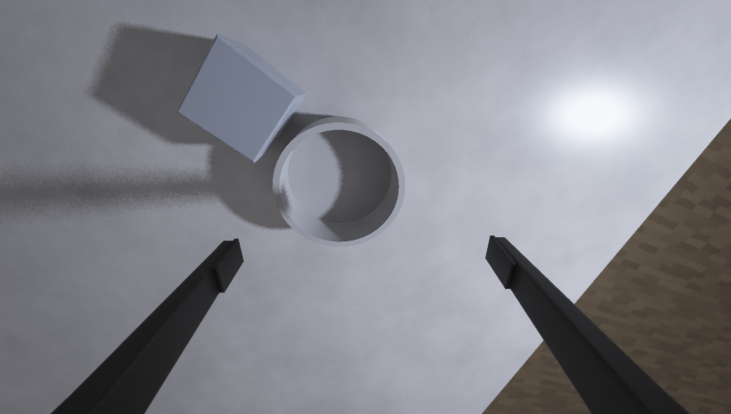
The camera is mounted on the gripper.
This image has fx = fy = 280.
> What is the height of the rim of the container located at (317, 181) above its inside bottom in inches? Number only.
1.0
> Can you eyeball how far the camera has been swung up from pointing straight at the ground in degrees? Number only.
24
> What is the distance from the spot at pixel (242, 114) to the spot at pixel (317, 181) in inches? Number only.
2.6
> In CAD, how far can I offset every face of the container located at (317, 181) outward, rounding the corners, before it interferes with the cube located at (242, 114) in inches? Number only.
0.3
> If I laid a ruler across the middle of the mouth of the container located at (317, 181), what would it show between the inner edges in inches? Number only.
2.7
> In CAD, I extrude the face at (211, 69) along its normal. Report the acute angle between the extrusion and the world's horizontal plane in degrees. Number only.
90
